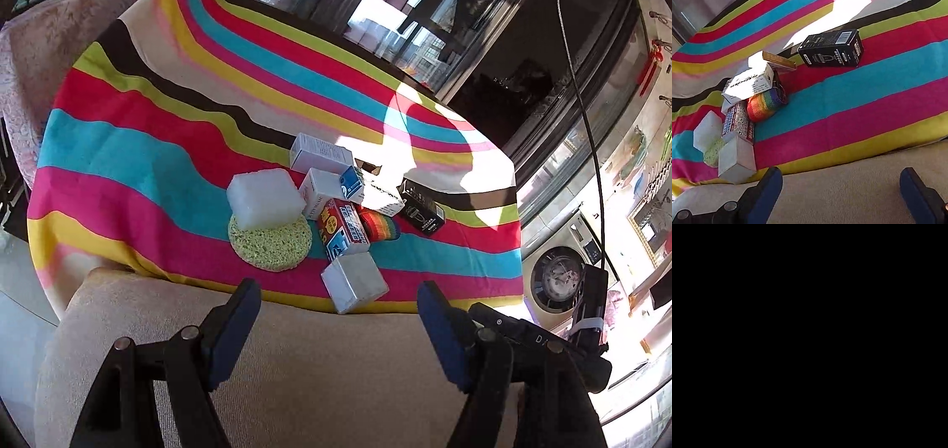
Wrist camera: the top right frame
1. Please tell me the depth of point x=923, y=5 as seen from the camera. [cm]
Roughly 24.8 cm from the viewpoint.
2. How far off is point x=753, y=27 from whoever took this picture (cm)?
50.8 cm or so.
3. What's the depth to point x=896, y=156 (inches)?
Point x=896, y=156 sits about 5.8 in away.
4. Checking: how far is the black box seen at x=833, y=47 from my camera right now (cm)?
It's about 22.0 cm away.
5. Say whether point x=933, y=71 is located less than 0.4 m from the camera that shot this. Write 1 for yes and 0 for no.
1
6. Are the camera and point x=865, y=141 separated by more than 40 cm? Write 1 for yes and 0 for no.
0
